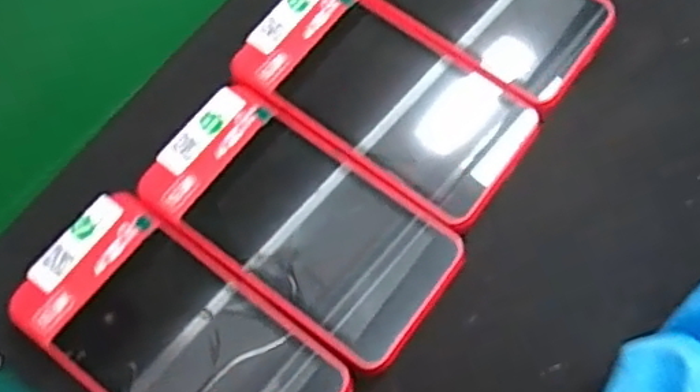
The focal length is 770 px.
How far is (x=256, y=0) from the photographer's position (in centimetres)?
35.9

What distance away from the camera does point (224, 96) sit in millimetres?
312

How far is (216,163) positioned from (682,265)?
187 mm

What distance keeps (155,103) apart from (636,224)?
207 millimetres

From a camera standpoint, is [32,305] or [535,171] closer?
[32,305]

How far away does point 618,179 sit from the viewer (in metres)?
0.315

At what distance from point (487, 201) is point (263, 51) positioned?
11.1cm

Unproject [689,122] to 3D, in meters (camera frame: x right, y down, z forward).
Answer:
(0.145, -0.031, 0.328)

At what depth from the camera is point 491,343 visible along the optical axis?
0.963ft

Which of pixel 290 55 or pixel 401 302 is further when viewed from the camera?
pixel 290 55

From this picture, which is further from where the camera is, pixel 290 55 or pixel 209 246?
pixel 290 55

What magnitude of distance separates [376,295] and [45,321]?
12.0cm

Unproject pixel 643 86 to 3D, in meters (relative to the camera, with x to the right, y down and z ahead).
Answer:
(0.126, -0.047, 0.332)

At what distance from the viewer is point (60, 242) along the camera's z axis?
11.42 inches

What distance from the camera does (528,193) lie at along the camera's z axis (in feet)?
1.019

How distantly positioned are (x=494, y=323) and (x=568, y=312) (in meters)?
0.029

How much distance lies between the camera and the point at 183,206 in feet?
0.968

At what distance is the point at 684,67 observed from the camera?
13.29 inches

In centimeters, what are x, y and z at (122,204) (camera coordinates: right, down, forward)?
(-8.7, 0.3, 29.5)

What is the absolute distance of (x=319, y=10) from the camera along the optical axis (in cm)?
32.7

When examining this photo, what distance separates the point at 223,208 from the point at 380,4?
11.2 cm
